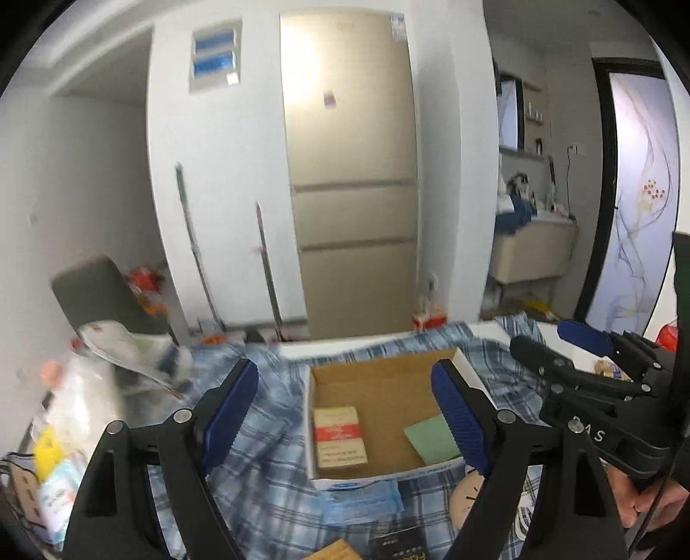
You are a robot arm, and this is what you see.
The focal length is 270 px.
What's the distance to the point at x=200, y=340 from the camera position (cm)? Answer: Around 166.8 cm.
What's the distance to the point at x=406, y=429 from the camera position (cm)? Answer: Around 30.3 cm.
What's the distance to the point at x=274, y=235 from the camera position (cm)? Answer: Around 152.5 cm.
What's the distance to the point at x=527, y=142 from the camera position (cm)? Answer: Around 138.8 cm.
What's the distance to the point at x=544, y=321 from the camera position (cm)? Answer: Around 164.1 cm.
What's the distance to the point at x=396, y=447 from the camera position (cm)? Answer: Around 28.7 cm.
